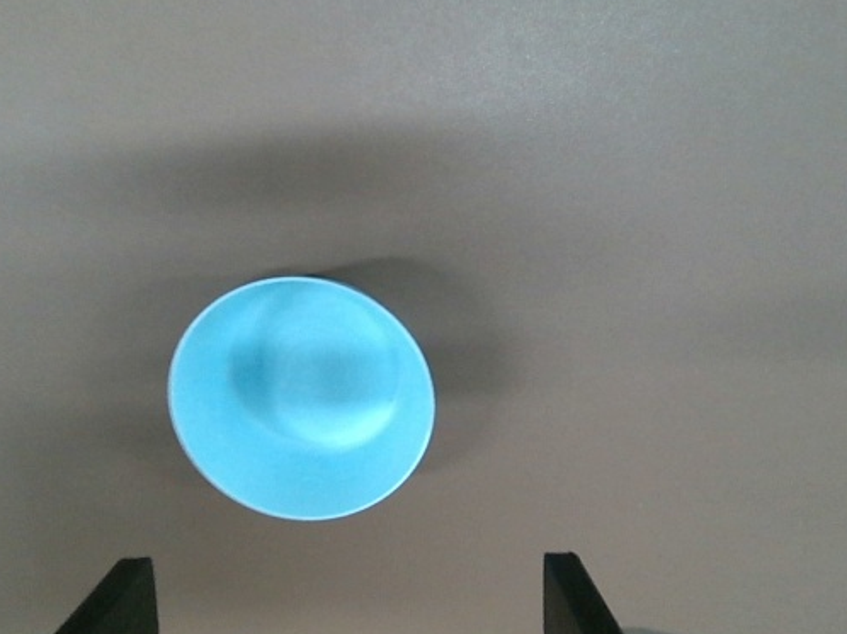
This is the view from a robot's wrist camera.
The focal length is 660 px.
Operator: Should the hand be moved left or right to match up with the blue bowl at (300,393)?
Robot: left
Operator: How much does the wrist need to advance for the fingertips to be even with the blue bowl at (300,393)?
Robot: 7.0 inches
